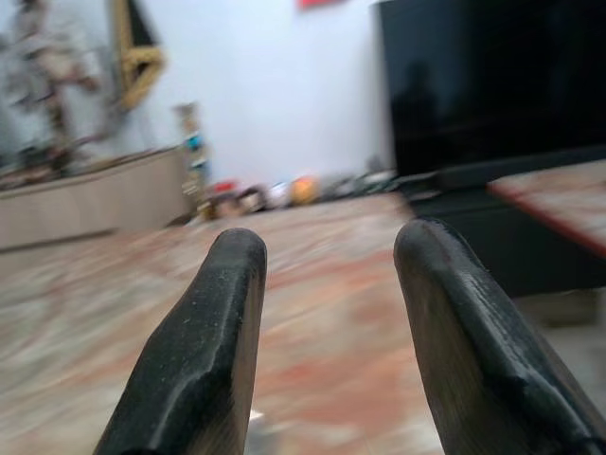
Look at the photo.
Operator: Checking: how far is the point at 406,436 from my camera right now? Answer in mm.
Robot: ~270 millimetres
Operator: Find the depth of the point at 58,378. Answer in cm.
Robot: ~42.5 centimetres
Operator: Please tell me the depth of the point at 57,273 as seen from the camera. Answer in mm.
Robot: ~827 millimetres
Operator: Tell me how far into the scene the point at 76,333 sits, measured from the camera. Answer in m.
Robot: ~0.519 metres
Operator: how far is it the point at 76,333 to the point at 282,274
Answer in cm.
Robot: ~29.6 centimetres
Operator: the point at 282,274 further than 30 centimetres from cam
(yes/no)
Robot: yes
